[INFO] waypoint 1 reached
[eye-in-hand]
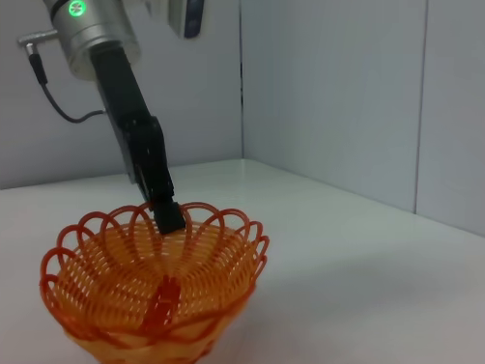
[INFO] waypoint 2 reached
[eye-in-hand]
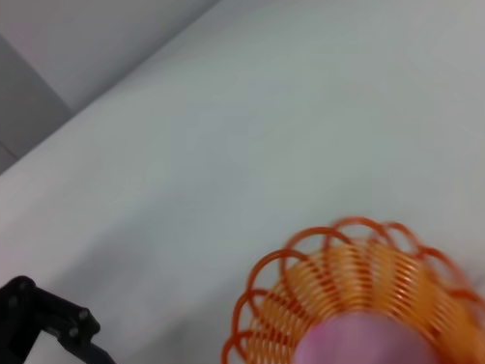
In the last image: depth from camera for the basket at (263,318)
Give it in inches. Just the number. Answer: 12.6
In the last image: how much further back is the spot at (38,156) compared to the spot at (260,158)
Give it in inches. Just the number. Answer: 9.3
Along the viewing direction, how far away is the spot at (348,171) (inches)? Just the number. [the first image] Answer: 31.8
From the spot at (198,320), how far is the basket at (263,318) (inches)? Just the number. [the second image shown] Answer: 3.4
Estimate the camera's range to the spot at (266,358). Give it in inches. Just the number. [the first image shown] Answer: 15.6
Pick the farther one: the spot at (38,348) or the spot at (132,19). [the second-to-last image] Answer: spot at (132,19)
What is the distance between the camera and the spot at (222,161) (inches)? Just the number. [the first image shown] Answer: 40.8
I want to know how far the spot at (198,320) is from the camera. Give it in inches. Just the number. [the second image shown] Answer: 15.5
